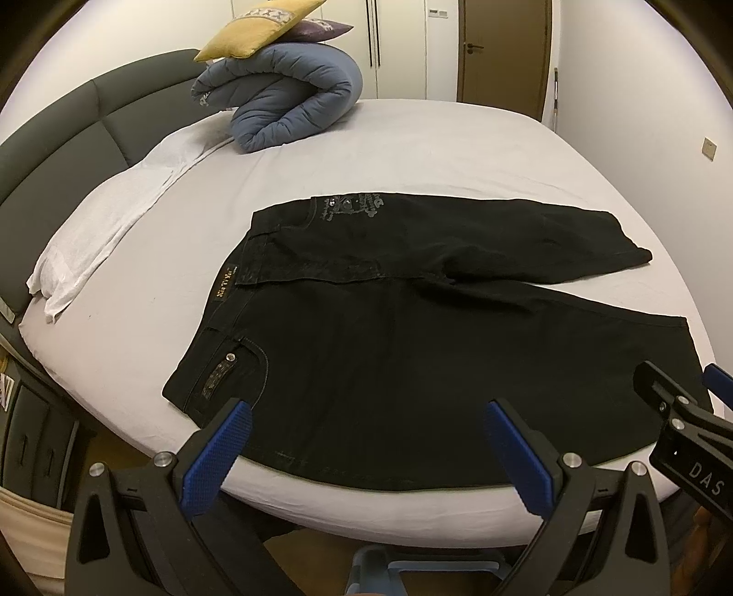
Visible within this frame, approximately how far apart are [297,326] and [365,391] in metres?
0.109

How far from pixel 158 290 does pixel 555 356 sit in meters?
0.589

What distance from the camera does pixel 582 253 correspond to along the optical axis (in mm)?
353

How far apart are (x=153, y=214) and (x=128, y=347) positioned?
495 millimetres

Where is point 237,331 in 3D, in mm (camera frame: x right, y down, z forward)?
(-152, 18, 307)

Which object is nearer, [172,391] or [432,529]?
[432,529]

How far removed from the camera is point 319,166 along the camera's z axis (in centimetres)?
61.6

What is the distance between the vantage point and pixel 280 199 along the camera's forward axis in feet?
1.716

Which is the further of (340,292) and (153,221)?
(153,221)

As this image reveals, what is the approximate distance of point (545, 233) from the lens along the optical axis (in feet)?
1.247

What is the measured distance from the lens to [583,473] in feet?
0.183

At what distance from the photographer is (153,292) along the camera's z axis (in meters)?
0.385

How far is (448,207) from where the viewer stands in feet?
1.414

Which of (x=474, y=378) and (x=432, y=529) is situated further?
(x=474, y=378)

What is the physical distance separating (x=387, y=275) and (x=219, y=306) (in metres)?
0.222

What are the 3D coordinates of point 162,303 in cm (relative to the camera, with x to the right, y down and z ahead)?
(-32.8, -2.0, 36.7)

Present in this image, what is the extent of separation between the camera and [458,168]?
541 mm

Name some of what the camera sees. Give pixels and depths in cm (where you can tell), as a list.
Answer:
- dark headboard [69, 138]
- white bed sheet [413, 151]: 62.1 cm
- door [505, 50]
- white folded cloth [106, 214]
- yellow cushion [256, 31]
- rolled blue duvet [283, 100]: 78.3 cm
